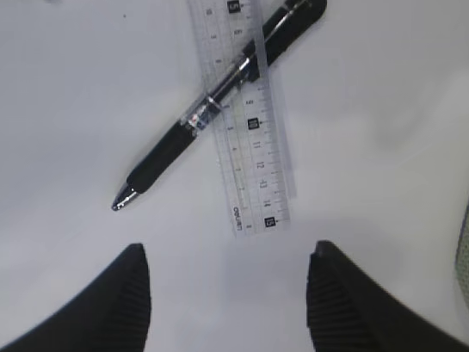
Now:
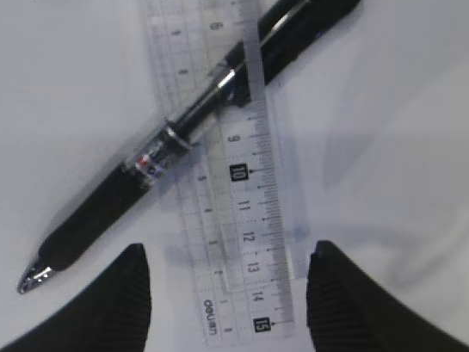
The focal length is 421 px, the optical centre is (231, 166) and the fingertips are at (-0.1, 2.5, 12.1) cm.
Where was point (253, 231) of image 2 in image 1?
[263, 161]
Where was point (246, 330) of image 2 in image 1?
[260, 226]
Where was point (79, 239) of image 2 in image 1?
[154, 170]
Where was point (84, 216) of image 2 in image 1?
[157, 155]
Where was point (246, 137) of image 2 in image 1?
[257, 101]
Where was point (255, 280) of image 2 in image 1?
[264, 193]
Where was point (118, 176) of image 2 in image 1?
[177, 128]
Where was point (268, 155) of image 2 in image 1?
[271, 111]
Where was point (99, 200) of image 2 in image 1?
[166, 144]
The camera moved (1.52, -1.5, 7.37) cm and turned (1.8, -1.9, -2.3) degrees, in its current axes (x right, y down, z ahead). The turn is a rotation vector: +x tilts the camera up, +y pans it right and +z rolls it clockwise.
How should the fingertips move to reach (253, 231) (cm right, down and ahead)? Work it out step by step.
Same point in image 1: (263, 161)
Lens distortion: small
With the camera's turn undone = (263, 161) rotated by (-1.8, 1.9, 2.3) degrees = (277, 176)
Disparity in y = 176 - 231 = -55 px
Pixels from centre = 176 - 166 = 10 px
Depth = (focal length × move down - pixels from centre × move ahead) / disparity = (421 × (-1.5) - 10 × 7.37) / (-55) = (-631.5 - 73.7) / (-55) = -705.2 / (-55) = 12.8 cm
Right of the camera = (x - centre x) × depth / focal length = (253 - 231) × 12.8 / 421 = 0.7 cm
Down from the camera = (y - centre y) × depth / focal length = (231 - 166) × 12.8 / 421 = 2.0 cm
From the fingertips = (right, down, depth) - fingertips = (0.7, 2.0, 12.8) - (-0.1, 2.5, 12.1) = (0.8, -0.5, 0.7) cm
Between the fingers? maybe
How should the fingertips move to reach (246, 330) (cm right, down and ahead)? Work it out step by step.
Same point in image 1: (260, 226)
Lens distortion: small
With the camera's turn undone = (260, 226) rotated by (-1.8, 1.9, 2.3) degrees = (272, 241)
Disparity in y = 241 - 330 = -89 px
Pixels from centre = 241 - 166 = 75 px
Depth = (focal length × move down - pixels from centre × move ahead) / disparity = (421 × (-1.5) - 75 × 7.37) / (-89) = (-631.5 - 552.75) / (-89) = -1184.25 / (-89) = 13.3 cm
Right of the camera = (x - centre x) × depth / focal length = (246 - 231) × 13.3 / 421 = 0.5 cm
Down from the camera = (y - centre y) × depth / focal length = (330 - 166) × 13.3 / 421 = 5.2 cm
From the fingertips = (right, down, depth) - fingertips = (0.5, 5.2, 13.3) - (-0.1, 2.5, 12.1) = (0.6, 2.7, 1.2) cm
Between the fingers? no
